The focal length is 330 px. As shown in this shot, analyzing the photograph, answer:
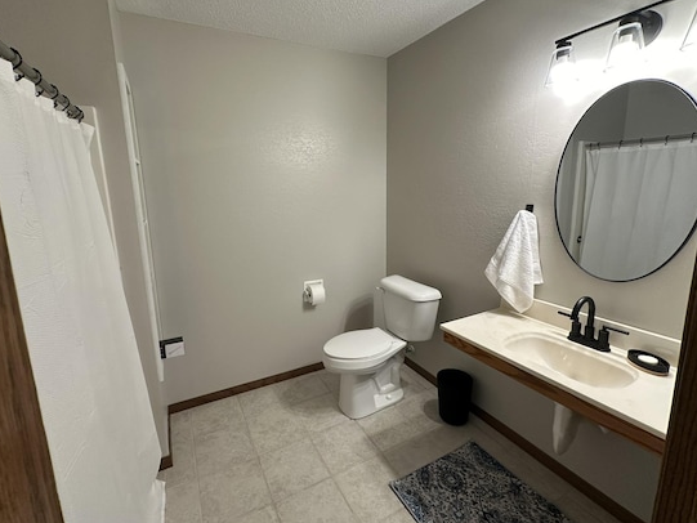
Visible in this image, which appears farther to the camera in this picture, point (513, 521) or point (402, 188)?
point (402, 188)

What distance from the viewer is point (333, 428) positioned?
2067 millimetres

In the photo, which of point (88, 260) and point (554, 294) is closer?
point (88, 260)

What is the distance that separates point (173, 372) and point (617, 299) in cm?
247

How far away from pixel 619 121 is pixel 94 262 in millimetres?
2089

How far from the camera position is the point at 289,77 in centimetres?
212

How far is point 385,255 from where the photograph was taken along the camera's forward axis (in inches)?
110

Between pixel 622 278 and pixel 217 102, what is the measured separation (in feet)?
7.51

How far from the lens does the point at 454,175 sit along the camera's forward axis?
6.76 feet

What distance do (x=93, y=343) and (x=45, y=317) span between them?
309mm

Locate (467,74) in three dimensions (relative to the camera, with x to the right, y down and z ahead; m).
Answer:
(0.69, -1.10, 1.90)

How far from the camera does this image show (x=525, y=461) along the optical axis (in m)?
1.84

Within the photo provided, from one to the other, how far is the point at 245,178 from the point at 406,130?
1210mm

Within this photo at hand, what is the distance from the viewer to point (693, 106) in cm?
119

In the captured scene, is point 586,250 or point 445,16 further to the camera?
point 445,16

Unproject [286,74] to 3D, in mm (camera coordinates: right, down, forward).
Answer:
(-422, -1263, 2109)

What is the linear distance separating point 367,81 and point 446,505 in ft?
8.64

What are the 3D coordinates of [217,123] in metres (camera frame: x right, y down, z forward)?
(-0.83, -0.87, 1.97)

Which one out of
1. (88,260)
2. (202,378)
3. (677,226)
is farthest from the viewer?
(202,378)

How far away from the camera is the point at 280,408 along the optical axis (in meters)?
2.23

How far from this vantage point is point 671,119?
4.11 feet

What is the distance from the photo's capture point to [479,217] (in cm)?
194

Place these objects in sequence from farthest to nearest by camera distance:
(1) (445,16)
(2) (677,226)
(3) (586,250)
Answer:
(1) (445,16) → (3) (586,250) → (2) (677,226)
